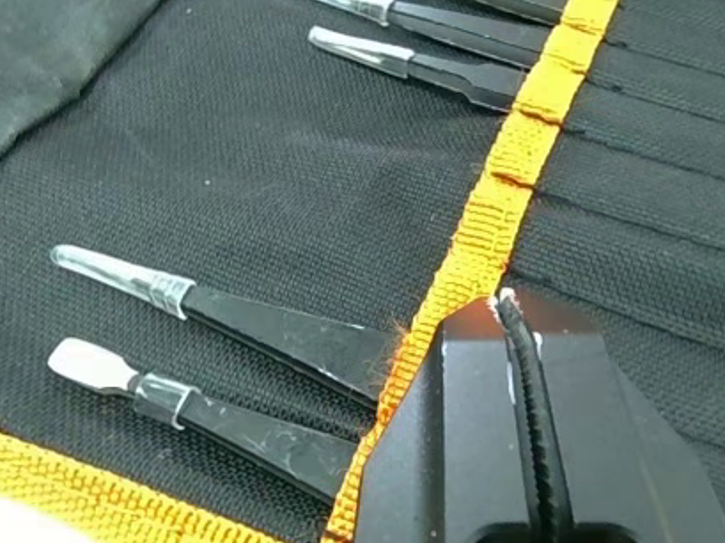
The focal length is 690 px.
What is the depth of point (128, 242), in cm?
12.1
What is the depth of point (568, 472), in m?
0.061
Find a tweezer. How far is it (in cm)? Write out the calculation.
Location: (514, 43)
Edges: (322, 2), (540, 49)
Apparent size = √((540 - 322)² + (49 - 2)²) = 223 px
True size ≈ 5.0 cm
Depth = focal length × true size / apparent size = 690 × 5.0 / 223 = 15.5 cm
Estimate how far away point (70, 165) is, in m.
0.132
